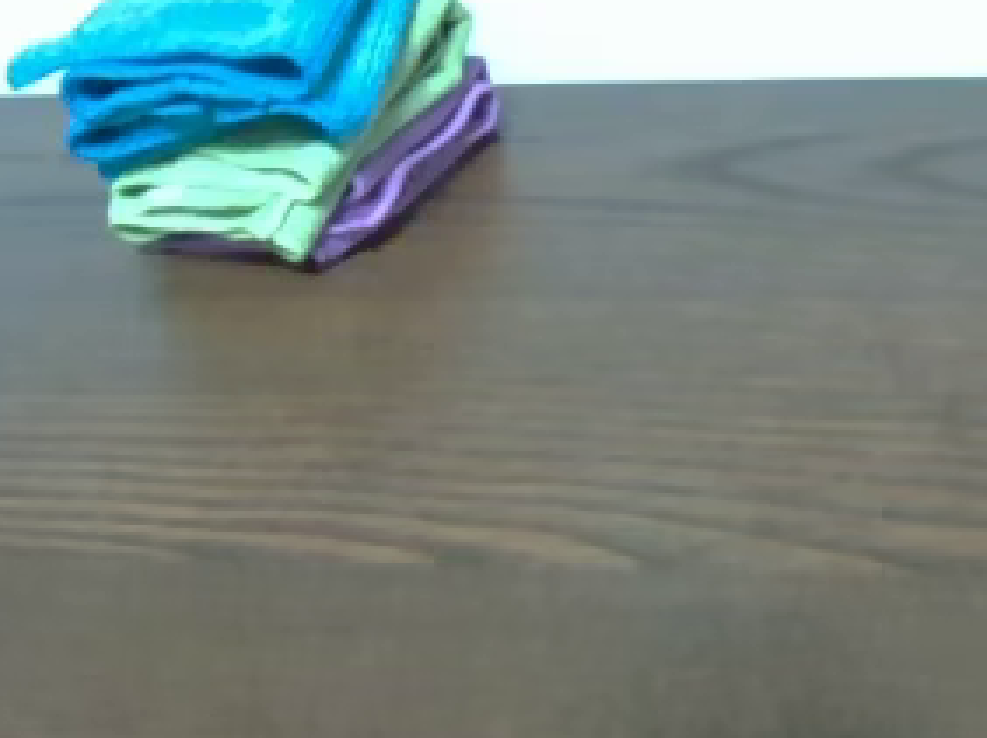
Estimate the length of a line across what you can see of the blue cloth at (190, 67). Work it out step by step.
True size: about 13.5 cm
Edge pixels: (65, 100), (407, 11)
Size in the image = sqrt((407 - 65)^2 + (100 - 11)^2) = 353 px
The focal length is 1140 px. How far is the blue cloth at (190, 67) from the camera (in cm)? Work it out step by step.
Depth = focal length * true size / size in the image = 1140 * 13.5 / 353 = 43.6 cm
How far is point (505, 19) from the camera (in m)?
0.60
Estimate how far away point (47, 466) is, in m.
0.38
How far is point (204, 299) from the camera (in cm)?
44.9
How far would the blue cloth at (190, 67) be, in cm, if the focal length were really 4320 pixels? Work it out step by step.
Depth = focal length * true size / size in the image = 4320 * 13.5 / 353 = 165.2 cm
